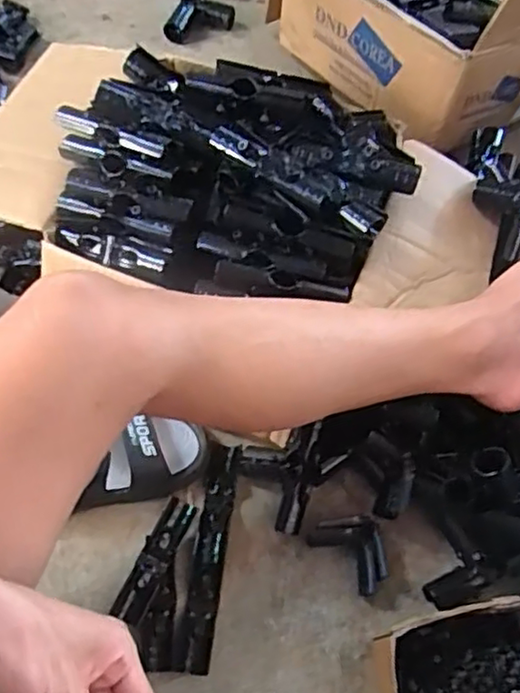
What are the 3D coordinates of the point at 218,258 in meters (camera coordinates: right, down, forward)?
(-0.041, -0.087, 0.665)

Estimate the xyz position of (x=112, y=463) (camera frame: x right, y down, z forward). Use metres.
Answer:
(-0.151, 0.120, 0.673)

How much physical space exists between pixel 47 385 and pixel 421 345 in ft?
1.068

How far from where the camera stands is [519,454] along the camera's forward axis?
2.119 ft

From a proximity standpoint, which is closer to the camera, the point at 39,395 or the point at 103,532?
the point at 39,395

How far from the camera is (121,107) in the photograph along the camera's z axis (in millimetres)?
694

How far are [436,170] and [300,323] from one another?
31.8cm

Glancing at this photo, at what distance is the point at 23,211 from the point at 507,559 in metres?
0.608

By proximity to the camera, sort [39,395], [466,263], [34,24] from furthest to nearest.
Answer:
1. [34,24]
2. [466,263]
3. [39,395]

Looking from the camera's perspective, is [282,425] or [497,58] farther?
[497,58]

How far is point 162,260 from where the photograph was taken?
0.671 meters

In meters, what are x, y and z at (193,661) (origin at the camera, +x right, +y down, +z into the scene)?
(-0.064, 0.304, 0.616)

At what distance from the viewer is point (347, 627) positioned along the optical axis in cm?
64.1

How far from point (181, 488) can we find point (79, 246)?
0.275 metres

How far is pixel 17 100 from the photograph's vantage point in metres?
0.808

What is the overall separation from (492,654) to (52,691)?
0.417 metres

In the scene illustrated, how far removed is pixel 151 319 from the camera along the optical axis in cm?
50.1

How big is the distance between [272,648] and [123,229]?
1.454ft

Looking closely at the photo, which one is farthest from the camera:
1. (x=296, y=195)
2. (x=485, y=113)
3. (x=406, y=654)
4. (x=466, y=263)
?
(x=485, y=113)

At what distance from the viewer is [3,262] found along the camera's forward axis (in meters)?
0.810

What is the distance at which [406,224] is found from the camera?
70.3cm

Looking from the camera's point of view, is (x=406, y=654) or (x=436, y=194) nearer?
(x=406, y=654)

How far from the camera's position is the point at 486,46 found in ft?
2.490
